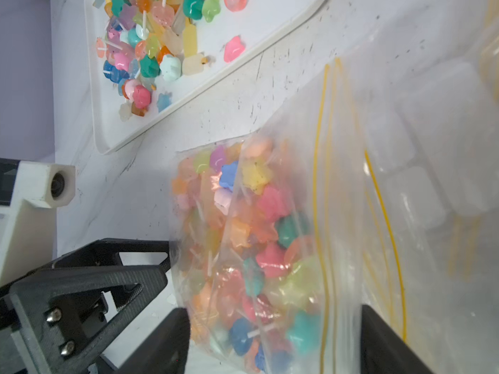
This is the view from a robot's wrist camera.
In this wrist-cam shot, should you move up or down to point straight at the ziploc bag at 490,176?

up

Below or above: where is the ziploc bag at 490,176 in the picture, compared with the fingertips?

above

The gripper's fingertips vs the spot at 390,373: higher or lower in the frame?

higher

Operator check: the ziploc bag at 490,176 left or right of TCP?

right

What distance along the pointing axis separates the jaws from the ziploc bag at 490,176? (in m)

0.034

